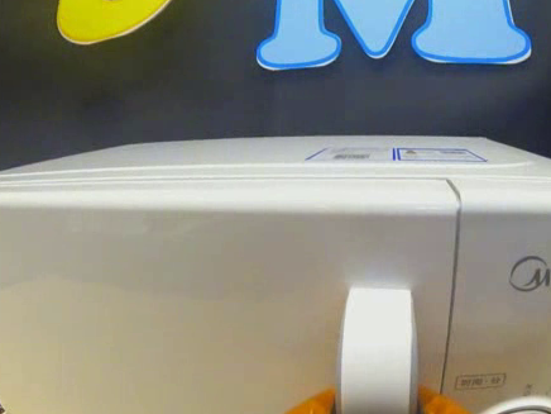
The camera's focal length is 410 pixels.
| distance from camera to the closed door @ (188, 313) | 13 cm |
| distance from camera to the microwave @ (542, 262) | 10 cm |
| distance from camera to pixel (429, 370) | 12 cm |
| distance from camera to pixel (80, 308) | 15 cm |
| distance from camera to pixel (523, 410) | 11 cm |
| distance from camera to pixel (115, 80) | 56 cm |
